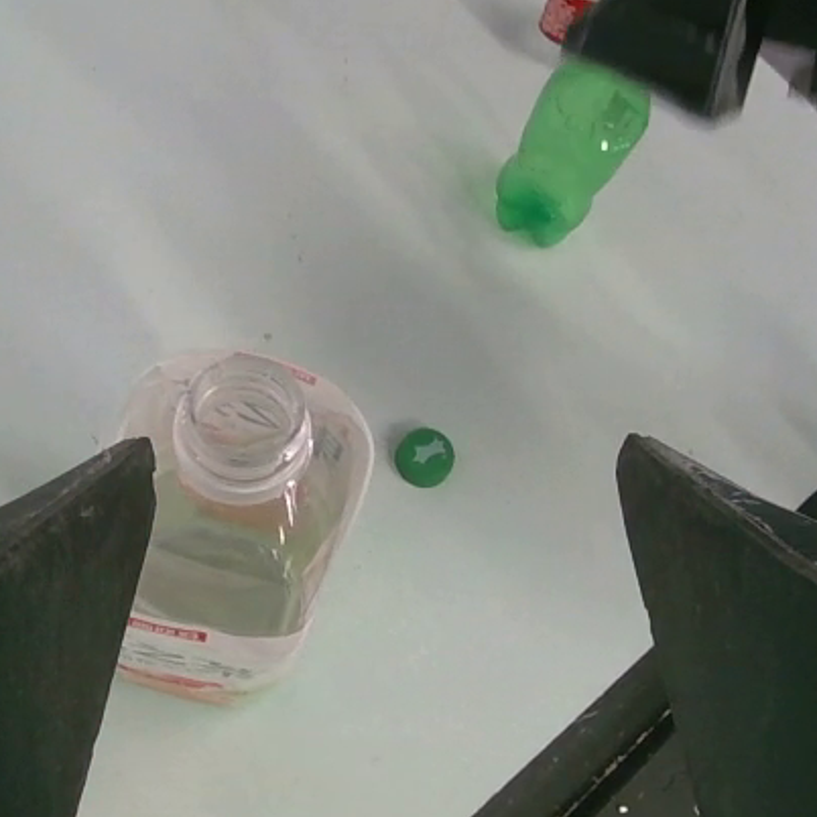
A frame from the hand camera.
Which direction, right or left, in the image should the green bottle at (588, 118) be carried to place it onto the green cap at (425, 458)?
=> left
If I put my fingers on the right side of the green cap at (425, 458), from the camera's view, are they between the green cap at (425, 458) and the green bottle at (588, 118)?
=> yes
